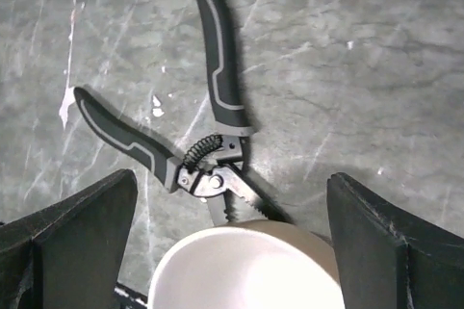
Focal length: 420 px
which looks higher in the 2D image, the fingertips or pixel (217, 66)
pixel (217, 66)

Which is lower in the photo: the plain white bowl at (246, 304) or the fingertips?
the plain white bowl at (246, 304)

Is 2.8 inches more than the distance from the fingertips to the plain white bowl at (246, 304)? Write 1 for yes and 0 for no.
0

